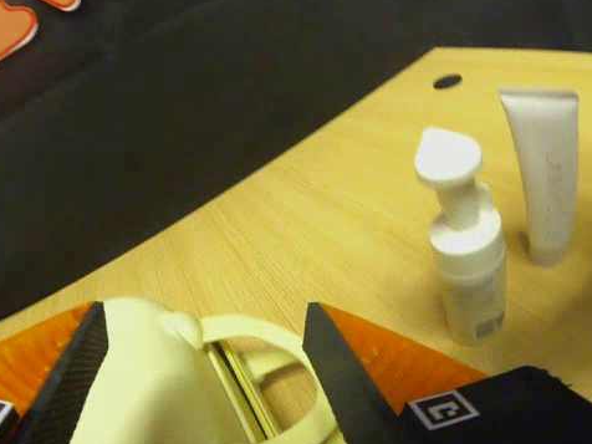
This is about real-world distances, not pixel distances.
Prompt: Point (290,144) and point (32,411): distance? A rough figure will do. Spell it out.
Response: twenty-four inches

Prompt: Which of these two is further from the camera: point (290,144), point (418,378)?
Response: point (290,144)

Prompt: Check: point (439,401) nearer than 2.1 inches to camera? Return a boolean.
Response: false

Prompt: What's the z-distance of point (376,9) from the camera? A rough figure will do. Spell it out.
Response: twenty-three inches

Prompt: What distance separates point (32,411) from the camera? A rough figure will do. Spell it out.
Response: three inches

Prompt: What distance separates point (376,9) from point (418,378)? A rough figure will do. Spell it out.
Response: twenty-six inches

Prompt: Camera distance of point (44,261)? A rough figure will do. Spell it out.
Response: twenty-one inches

